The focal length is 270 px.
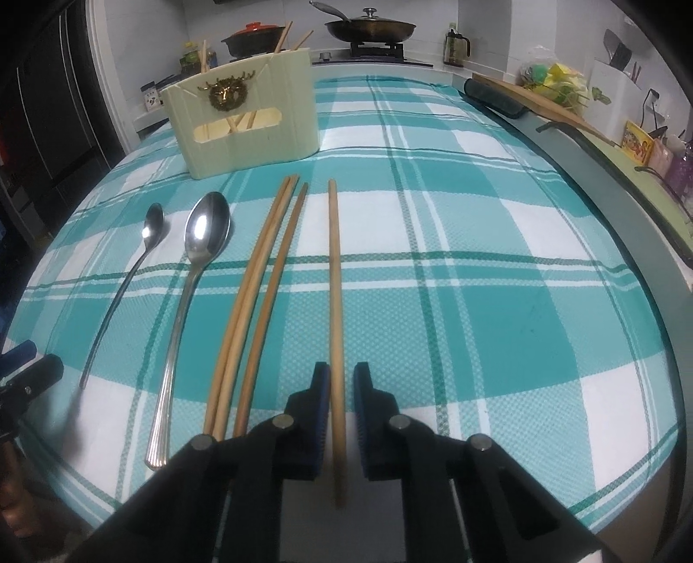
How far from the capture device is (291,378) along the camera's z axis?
5.03 inches

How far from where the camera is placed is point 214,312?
15.3cm

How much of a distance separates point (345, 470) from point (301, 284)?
108 millimetres

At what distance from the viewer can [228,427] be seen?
113mm

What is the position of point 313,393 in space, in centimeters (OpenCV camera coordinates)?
(-1.0, 3.5, 9.6)

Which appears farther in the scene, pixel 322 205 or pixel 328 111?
pixel 328 111

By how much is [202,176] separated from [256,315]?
0.22 meters

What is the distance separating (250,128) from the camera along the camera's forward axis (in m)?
0.22

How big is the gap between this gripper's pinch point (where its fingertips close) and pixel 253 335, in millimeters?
55

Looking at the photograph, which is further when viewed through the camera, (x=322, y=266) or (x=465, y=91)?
(x=465, y=91)

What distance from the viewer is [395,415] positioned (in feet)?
0.26

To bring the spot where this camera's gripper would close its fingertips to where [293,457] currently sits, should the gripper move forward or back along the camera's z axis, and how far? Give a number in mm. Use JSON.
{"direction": "back", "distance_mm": 62}

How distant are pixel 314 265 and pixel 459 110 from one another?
0.48 m

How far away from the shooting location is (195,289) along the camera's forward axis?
16.4 cm

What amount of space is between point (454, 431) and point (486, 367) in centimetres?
3.9

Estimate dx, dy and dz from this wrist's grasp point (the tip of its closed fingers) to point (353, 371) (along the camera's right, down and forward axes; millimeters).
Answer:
(5, -1, -1)

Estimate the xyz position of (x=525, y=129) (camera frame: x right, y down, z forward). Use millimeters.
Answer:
(306, -282, 294)

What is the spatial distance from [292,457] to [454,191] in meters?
0.24

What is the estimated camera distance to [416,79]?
1.738ft

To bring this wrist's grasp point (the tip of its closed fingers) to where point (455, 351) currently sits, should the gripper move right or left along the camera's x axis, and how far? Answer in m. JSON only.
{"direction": "right", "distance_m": 0.059}

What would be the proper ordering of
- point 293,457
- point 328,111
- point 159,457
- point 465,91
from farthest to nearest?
point 465,91
point 328,111
point 159,457
point 293,457

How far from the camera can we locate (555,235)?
0.18m

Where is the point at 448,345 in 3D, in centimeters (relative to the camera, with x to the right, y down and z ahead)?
(5.7, 2.4, 13.3)

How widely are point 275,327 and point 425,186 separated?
0.18 meters

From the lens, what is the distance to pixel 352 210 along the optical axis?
201mm

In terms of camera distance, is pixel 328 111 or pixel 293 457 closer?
pixel 293 457

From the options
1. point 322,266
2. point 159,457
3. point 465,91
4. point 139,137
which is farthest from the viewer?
point 139,137
